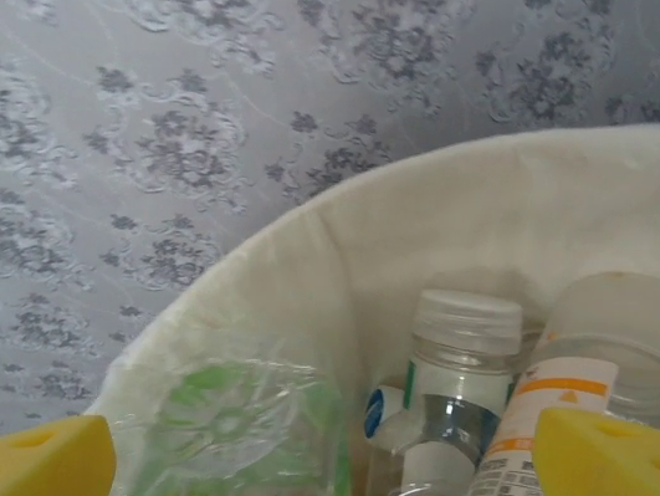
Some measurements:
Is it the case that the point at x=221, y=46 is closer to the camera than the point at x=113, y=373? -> No
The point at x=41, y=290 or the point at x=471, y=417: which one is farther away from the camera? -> The point at x=41, y=290
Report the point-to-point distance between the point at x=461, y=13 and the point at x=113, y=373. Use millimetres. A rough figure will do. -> 199 millimeters
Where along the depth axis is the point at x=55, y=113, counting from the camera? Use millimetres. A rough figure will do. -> 211 millimeters
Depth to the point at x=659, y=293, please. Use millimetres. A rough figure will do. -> 165 millimeters
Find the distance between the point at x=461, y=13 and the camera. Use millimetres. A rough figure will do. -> 208 millimeters
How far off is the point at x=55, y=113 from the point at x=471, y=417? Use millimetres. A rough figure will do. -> 216 millimeters
